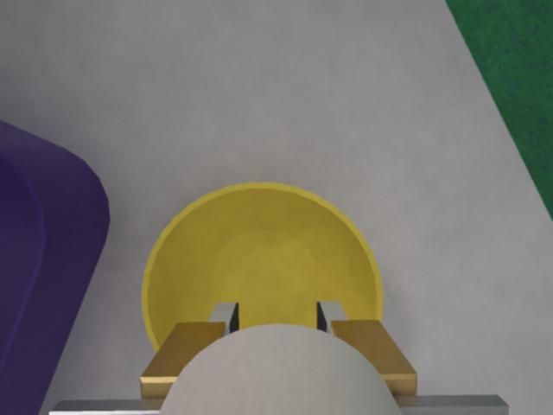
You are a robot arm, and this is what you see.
### Range to point x=354, y=41? No need to be exact. Reply in plain English.
Point x=354, y=41 sits 7in from the camera.

### how far away is point x=399, y=316 from the camera in this shot
No need to be exact. Reply in plain English.
The camera's distance to point x=399, y=316 comes out to 8in.

### For this image, determine the depth of the bowl near x=258, y=261. No need to be exact. Reply in plain English.
In camera coordinates, the bowl near x=258, y=261 has a depth of 8in.

### Work out how far point x=515, y=227 is from the camera's viewpoint. No need to be exact. Reply in plain English.
Point x=515, y=227 has a depth from the camera of 8in.

### Compute the depth of point x=261, y=151 in camera coordinates. No need to be exact. Reply in plain English.
Looking through the camera, point x=261, y=151 is about 8in away.

